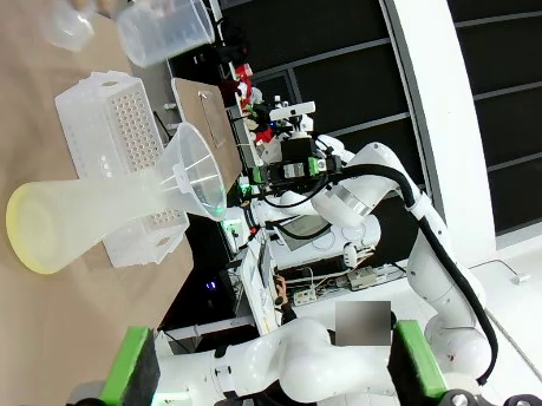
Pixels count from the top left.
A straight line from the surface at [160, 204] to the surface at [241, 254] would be 1.7 m long.
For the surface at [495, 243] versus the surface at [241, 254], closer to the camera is the surface at [241, 254].
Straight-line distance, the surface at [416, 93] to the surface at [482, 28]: 1.2 m.
